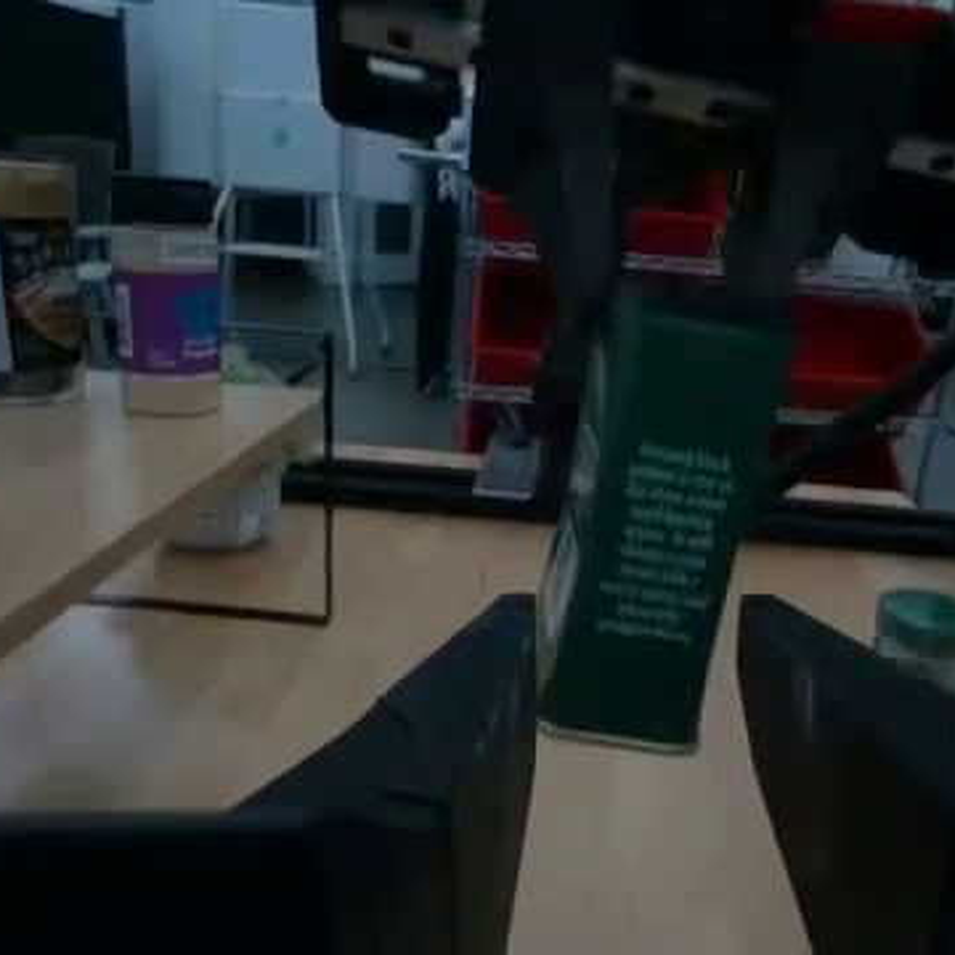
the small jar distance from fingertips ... 28.6cm
